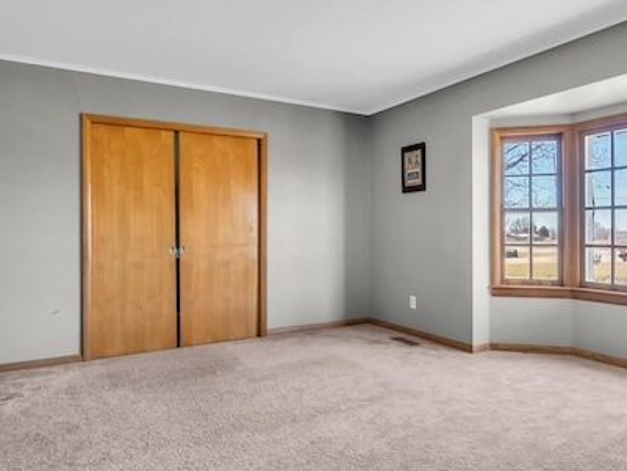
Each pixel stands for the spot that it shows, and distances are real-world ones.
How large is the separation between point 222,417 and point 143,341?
1.94 metres

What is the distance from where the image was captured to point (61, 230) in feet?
14.6

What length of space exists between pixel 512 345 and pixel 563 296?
24.8 inches

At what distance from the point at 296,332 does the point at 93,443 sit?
2765 millimetres

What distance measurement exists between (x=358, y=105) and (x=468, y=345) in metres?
2.79

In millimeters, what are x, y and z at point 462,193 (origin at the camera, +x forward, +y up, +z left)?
(4478, 388, -1374)

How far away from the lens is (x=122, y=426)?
119 inches

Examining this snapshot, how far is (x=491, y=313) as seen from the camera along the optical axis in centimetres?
445

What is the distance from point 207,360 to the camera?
4.41 m

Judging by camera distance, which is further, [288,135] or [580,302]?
[288,135]

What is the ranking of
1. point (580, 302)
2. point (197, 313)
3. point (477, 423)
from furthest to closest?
1. point (197, 313)
2. point (580, 302)
3. point (477, 423)

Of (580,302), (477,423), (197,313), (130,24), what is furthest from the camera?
(197,313)

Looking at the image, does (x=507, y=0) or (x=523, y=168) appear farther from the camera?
(x=523, y=168)

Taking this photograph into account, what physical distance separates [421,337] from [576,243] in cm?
175

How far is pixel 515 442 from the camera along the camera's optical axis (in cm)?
254

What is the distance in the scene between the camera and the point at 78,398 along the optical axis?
3557 millimetres

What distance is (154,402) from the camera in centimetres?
342

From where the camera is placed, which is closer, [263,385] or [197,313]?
[263,385]

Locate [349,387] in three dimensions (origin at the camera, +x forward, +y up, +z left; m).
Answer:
(3.54, -1.06, -0.27)

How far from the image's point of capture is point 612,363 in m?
3.81

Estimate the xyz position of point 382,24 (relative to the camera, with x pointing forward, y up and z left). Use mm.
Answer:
(3269, 1406, -466)

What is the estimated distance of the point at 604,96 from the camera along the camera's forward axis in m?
3.56

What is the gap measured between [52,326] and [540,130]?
4454 mm
